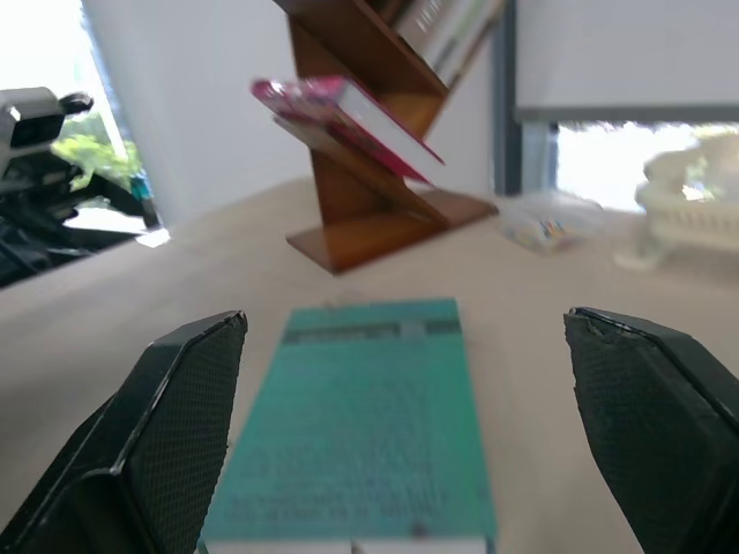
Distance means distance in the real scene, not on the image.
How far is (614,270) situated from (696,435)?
474mm

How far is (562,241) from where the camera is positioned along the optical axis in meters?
0.527

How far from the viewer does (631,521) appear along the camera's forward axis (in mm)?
75

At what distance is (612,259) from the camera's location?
1.634 ft

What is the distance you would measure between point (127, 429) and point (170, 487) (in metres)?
0.012

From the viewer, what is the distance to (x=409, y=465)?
27.1cm

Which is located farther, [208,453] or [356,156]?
[356,156]

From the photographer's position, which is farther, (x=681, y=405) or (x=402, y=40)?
(x=402, y=40)

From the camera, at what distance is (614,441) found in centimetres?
8.0

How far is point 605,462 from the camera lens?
0.083 metres

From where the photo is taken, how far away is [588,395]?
91mm

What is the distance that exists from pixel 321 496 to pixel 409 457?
57mm

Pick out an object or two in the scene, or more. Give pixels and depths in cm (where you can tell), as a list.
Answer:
- teal book [370, 428]: 30.3 cm
- shelf [381, 221]

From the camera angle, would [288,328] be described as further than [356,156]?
No

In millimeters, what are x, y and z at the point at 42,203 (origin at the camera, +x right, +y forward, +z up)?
(-293, 410, 66)

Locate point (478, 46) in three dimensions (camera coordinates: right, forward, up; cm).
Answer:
(14.5, 57.2, 29.0)

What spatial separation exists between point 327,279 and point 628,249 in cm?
33.9

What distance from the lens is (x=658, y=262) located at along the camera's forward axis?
0.474 metres
